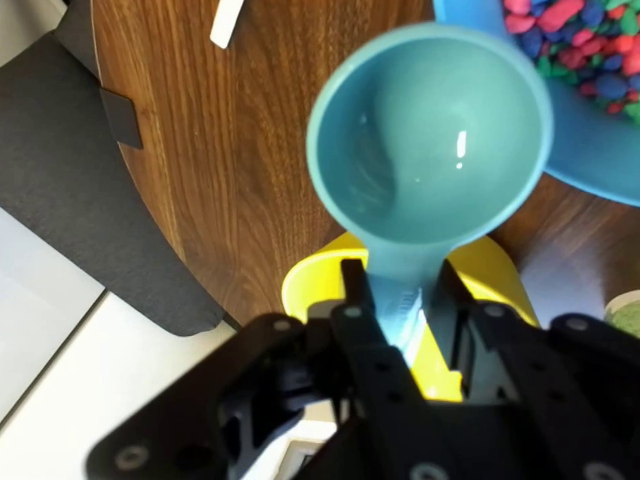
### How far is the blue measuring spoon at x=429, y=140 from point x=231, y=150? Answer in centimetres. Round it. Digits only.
23

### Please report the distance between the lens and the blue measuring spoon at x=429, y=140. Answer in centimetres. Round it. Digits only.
15

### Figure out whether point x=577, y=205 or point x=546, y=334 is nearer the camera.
point x=546, y=334

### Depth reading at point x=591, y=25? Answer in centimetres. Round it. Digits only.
21

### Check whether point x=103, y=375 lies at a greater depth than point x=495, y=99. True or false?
true

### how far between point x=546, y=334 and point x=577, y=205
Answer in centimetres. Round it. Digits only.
18

